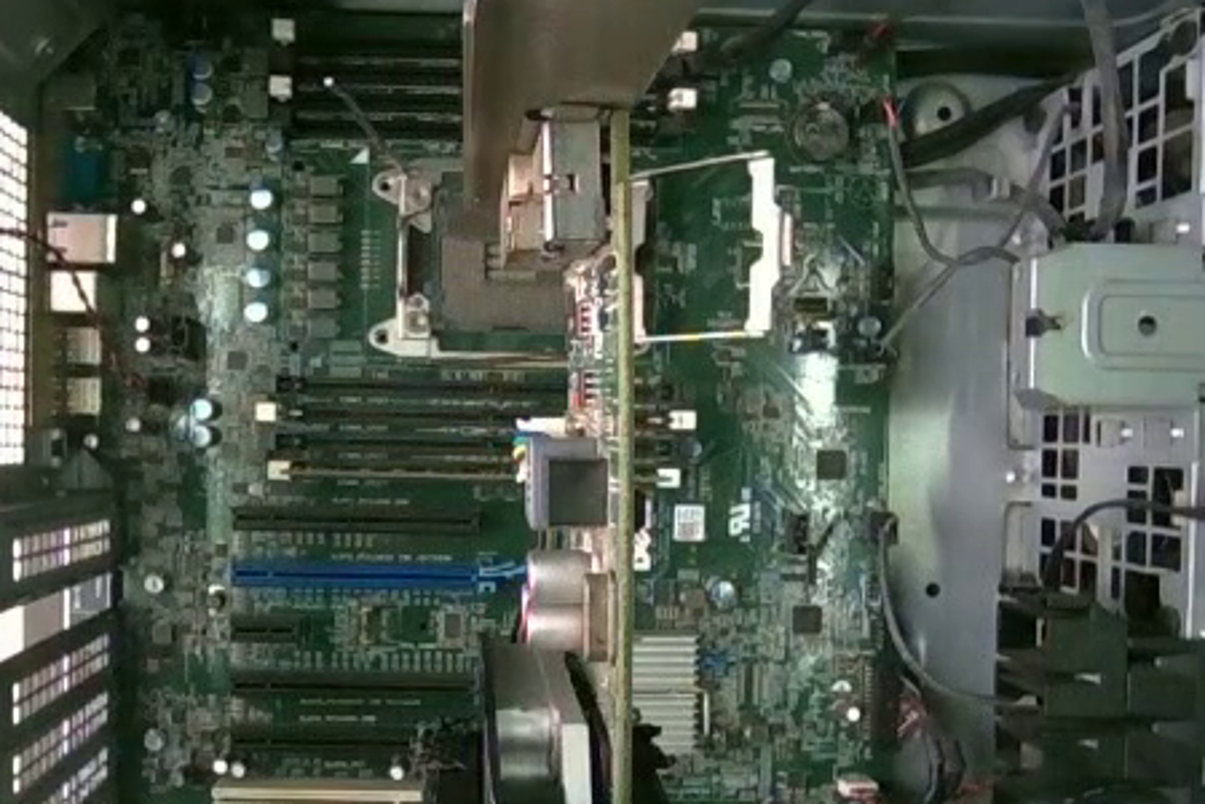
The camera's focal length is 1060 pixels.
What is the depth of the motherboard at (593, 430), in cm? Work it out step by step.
Physical size ≈ 29.7 cm
Endpoints: (88, 439), (886, 426)
Apparent size = √((886 − 88)² + (439 − 426)²) = 798 px
Distance = focal length × physical size ÷ apparent size = 1060 × 29.7 ÷ 798 = 39.5 cm
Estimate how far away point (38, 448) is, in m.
0.36
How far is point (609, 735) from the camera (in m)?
0.12
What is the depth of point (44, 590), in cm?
31.9
